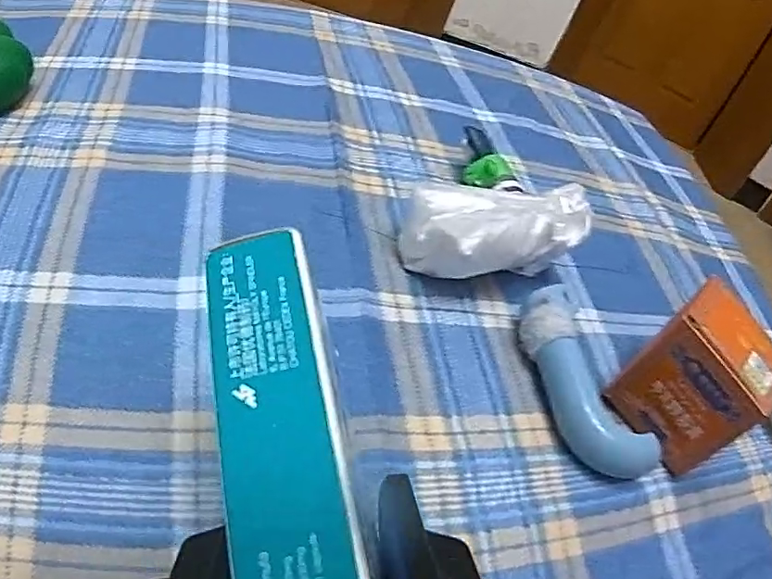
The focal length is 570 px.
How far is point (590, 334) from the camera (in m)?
0.212
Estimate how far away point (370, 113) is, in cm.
27.1
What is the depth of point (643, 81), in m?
1.768
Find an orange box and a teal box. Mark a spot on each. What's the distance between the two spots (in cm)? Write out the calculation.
Orange box: at (697, 379), depth ≈ 15.7 cm
Teal box: at (303, 472), depth ≈ 8.7 cm
Offset in the image plane ≈ 12.3 cm
Depth offset = 15.7 - 8.7 = 7.0 cm
Distance = √(offset in the image plane² + depth offset²) = √(12.3² + 7.0²) = 14.2 cm
